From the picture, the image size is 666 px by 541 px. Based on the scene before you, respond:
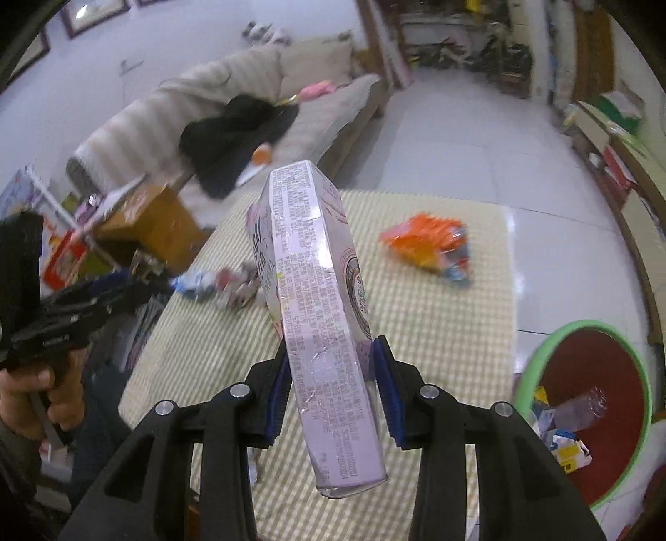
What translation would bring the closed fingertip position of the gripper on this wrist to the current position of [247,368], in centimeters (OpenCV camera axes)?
(-11.2, 7.6, 17.4)

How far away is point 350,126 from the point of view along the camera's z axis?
1067 millimetres

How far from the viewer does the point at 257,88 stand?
1.147 m

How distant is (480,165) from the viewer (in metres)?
1.117

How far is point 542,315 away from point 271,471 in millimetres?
873

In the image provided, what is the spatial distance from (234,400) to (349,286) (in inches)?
2.55

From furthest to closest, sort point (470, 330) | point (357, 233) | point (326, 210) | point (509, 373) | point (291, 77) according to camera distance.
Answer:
point (291, 77), point (357, 233), point (470, 330), point (509, 373), point (326, 210)

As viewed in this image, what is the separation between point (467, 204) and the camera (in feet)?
1.213

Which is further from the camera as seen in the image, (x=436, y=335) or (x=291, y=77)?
(x=291, y=77)

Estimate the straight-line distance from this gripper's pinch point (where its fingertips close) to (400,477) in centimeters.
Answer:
18.2

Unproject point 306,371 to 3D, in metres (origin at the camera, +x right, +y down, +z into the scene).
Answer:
(-0.009, 0.032, 0.085)

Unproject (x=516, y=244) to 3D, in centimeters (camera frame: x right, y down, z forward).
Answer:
(71.6, -14.2, 80.6)

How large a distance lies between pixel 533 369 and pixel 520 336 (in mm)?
593

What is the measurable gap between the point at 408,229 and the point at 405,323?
124mm

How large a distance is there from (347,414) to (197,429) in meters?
0.049

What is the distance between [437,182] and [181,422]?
1.286 m

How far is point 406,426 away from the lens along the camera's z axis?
2.56 inches

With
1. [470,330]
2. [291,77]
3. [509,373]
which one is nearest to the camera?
[509,373]

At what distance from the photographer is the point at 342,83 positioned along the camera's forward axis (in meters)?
1.227

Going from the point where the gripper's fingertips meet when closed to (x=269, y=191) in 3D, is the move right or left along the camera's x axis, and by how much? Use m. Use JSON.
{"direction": "left", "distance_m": 0.036}

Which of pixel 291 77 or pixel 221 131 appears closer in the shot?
pixel 221 131

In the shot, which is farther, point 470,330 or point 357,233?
point 357,233

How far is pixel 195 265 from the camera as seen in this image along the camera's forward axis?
45.1 centimetres

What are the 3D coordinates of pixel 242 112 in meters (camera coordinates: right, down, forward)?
(-0.403, -0.740, 0.903)

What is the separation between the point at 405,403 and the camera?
0.073 metres

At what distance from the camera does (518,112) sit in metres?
1.464

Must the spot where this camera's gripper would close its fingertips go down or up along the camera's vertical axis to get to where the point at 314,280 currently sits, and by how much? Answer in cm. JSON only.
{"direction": "up", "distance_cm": 3.7}
